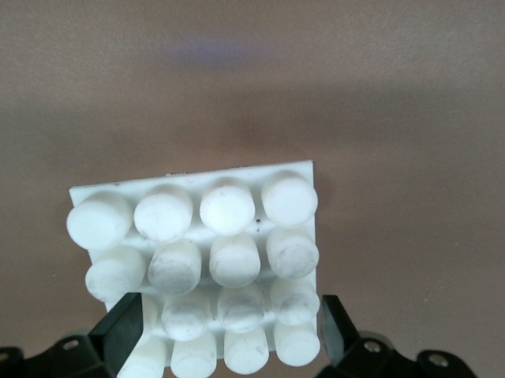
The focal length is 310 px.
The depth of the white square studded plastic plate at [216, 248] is 0.164 meters.
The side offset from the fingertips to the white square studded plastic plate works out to 0.010 meters to the left.
